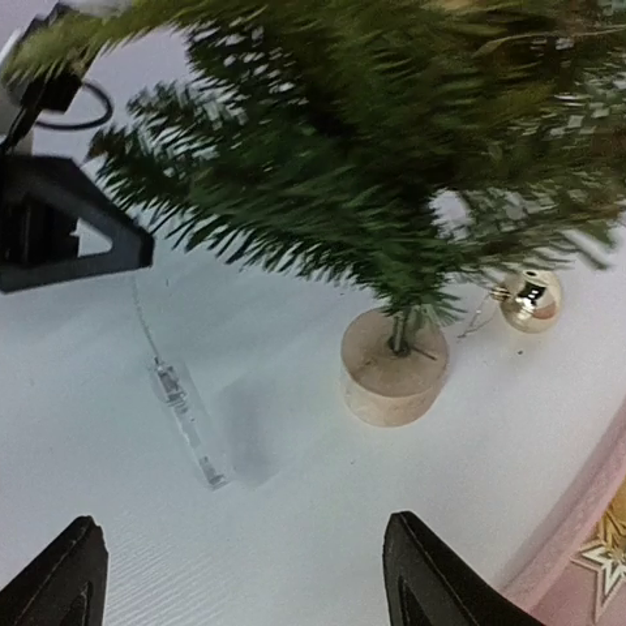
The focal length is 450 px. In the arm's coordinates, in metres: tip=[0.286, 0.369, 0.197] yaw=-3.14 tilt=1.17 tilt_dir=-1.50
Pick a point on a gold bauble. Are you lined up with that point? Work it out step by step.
Gold bauble: pixel (527, 299)
Where the gripper would land, going straight down: (298, 597)
Error right in the image ≈ 0.198 m
Error up in the image ≈ 0.183 m
Image right, in the arm's axes = (cos(yaw), sin(yaw)) = (cos(-3.14), sin(-3.14)) = (-1.000, -0.002)
Image up, in the arm's axes = (-sin(yaw), cos(yaw)) = (0.002, -1.000)
Move = error right · image right + error up · image up = 0.198 · (-1.000, -0.002) + 0.183 · (0.002, -1.000) = (-0.198, -0.183) m
New position = tip + move = (0.286, 0.369) + (-0.198, -0.183) = (0.088, 0.186) m
Length of the move = √((-0.198)² + (-0.183)²) = 0.270 m
Lined up (within 0.02 m)? 0.270 ≥ 0.02, so no
